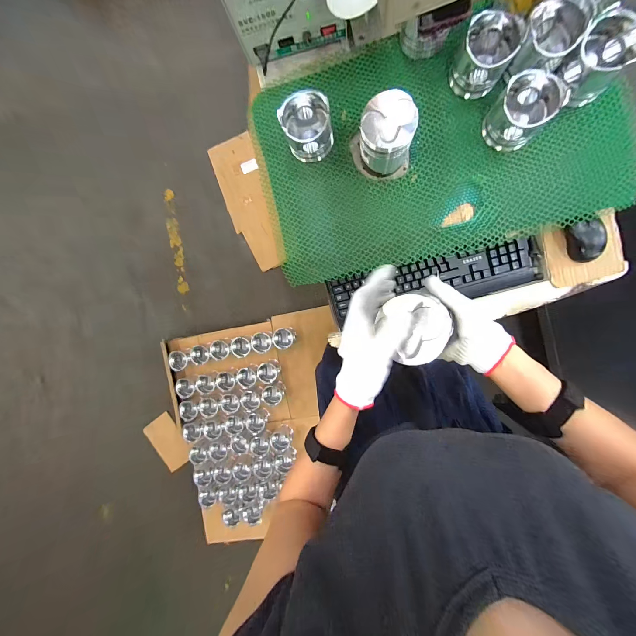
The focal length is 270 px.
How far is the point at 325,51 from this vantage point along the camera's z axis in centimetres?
57.3

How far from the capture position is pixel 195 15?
157.5 cm

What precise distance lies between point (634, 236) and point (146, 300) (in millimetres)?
1955

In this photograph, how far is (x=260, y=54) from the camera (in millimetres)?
560

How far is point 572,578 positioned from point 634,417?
0.96 metres

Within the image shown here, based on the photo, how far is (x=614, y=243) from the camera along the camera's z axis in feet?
1.85

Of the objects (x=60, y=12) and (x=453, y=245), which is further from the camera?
(x=60, y=12)

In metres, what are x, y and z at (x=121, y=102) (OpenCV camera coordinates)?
(-1.065, -1.165, 1.472)

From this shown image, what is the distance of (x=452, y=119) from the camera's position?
0.53 m

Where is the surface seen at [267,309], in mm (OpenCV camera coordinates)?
(-271, -45, 1449)

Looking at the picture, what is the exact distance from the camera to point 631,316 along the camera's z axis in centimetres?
70.3

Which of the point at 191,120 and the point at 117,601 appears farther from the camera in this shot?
the point at 191,120

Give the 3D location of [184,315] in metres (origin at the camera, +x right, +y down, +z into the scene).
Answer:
(-0.711, -0.013, 1.449)

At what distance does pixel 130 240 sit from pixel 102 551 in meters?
1.59

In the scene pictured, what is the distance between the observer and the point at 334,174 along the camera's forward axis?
0.56 metres

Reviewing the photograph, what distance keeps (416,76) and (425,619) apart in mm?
756

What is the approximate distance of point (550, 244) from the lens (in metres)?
0.58

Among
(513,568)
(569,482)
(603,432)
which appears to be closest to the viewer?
(513,568)

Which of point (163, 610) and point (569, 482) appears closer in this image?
point (569, 482)

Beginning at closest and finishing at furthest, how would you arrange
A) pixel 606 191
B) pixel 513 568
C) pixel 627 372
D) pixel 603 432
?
pixel 513 568 → pixel 603 432 → pixel 606 191 → pixel 627 372

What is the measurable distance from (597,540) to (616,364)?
90.0 cm

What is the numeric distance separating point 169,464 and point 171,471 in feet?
0.14

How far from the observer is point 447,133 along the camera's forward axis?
20.74 inches
